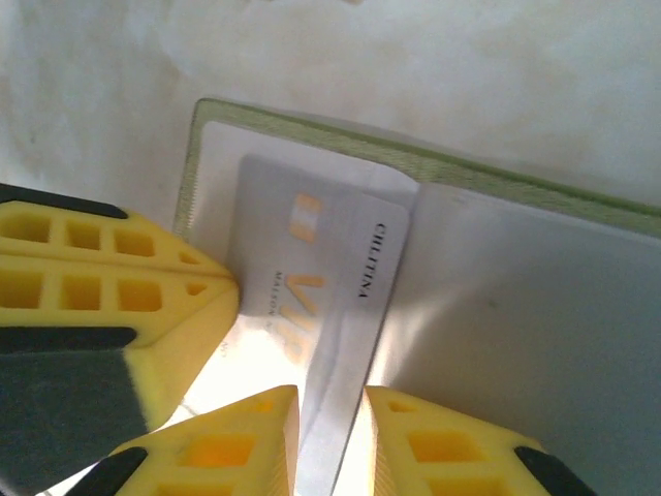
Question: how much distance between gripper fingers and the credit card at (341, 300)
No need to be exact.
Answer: 25 millimeters

